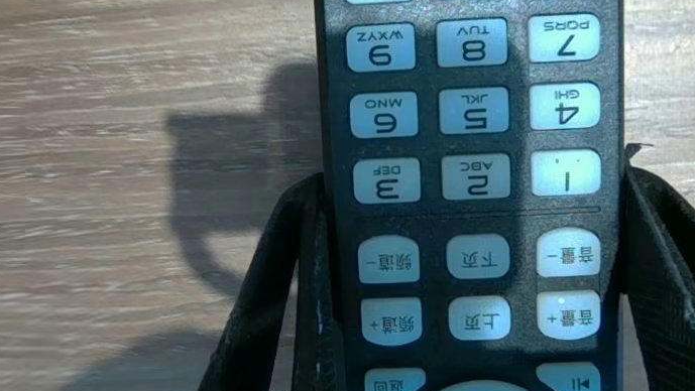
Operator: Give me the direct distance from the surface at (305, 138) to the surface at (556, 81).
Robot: 2.0 inches
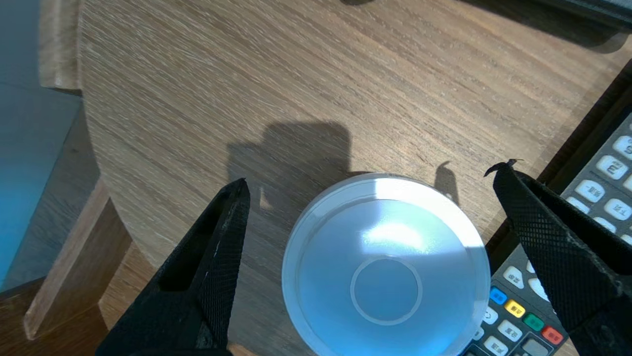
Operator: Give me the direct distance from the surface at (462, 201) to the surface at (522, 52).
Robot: 3.2 inches
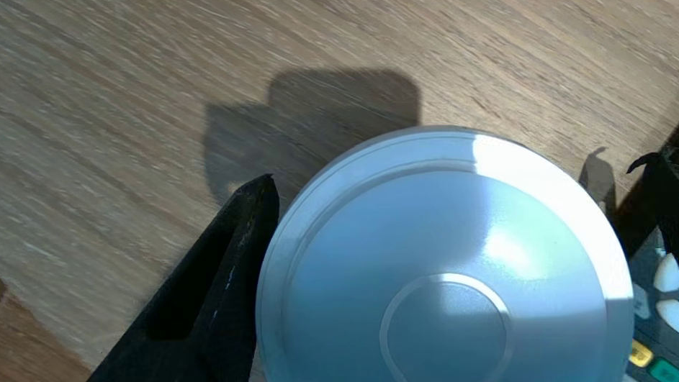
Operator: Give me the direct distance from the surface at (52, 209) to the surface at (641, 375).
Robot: 7.5 inches
